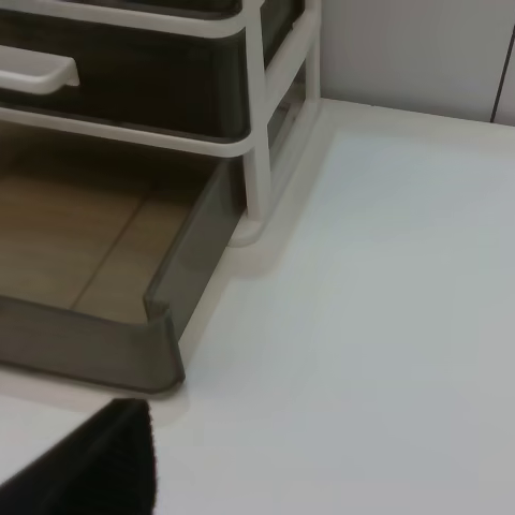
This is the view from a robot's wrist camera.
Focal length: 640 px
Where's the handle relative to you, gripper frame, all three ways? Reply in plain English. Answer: The three-part move needed to put the fingertips on the handle is 19.7cm to the left, 2.9cm up and 32.0cm forward.
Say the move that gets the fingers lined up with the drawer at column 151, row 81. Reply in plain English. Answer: The gripper is lined up with the drawer at column 151, row 81 once it moves 12.4cm to the left and 2.1cm up.
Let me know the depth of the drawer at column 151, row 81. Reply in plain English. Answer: The z-distance from the camera to the drawer at column 151, row 81 is 42.1cm.
